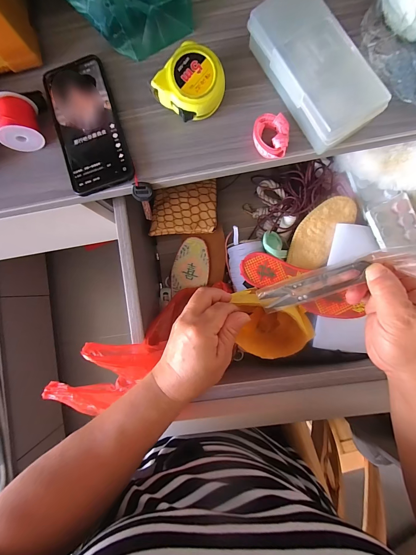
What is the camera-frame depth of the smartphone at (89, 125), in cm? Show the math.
Opposite edges: (68, 63), (106, 189)
Real size across the view: about 16.7 cm
Apparent size = sqrt((106 - 68)^2 + (189 - 63)^2) = 132 px
Focal length: about 260 px
Distance from the camera = focal length * real size / apparent size = 260 * 16.7 / 132 = 32.9 cm
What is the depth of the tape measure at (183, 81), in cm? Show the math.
Opposite edges: (213, 51), (166, 108)
Real size across the view: about 8.7 cm
Apparent size = sqrt((213 - 166)^2 + (108 - 51)^2) = 74 px
Distance from the camera = focal length * real size / apparent size = 260 * 8.7 / 74 = 30.6 cm
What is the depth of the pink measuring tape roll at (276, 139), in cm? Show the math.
Opposite edges: (270, 113), (270, 159)
Real size across the view: about 5.4 cm
Apparent size = 159 - 113 = 46 px
Distance from the camera = focal length * real size / apparent size = 260 * 5.4 / 46 = 30.5 cm
